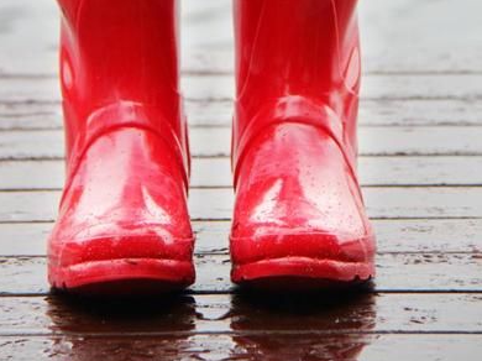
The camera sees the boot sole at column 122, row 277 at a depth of 153 centimetres.
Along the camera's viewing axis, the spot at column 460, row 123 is 204 centimetres out.
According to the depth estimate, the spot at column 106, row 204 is 158 centimetres from the camera.
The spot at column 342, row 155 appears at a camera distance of 164 centimetres.
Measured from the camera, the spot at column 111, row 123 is 163 centimetres away.
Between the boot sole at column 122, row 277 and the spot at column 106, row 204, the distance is 6 centimetres.
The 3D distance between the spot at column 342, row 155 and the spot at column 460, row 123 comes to 42 centimetres.
